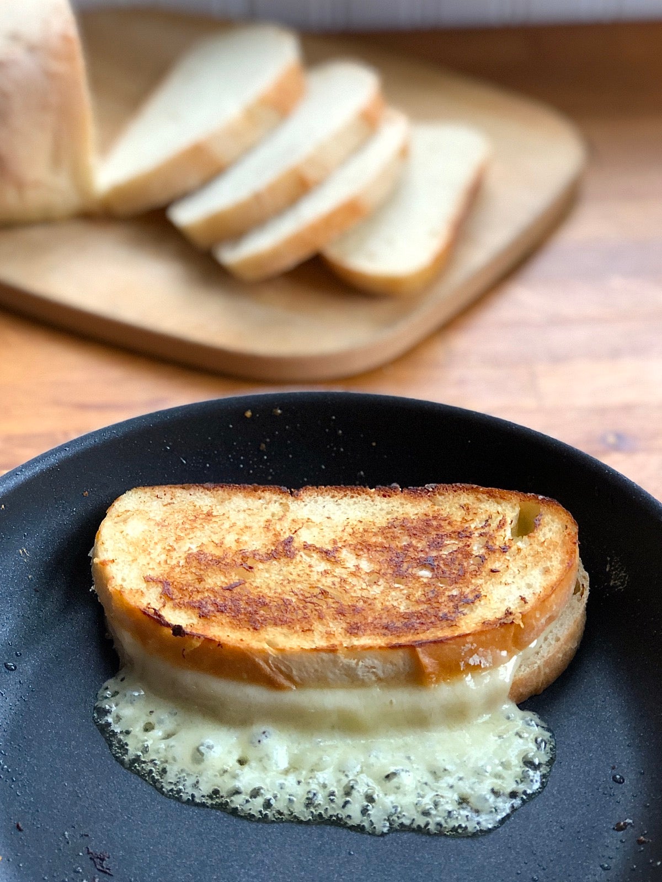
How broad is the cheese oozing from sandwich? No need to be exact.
137 millimeters

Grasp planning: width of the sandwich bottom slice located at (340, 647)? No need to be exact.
138 millimeters

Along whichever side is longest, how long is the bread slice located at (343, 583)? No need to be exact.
155 millimeters

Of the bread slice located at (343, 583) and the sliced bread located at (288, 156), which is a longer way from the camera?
the sliced bread

